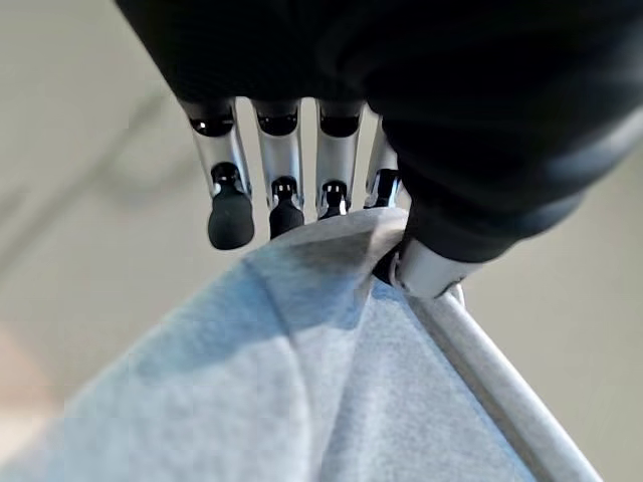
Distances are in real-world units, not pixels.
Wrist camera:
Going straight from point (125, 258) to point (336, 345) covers 19.8 inches.
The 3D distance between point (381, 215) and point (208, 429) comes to 3.9 inches.
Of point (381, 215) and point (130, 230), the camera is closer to point (381, 215).
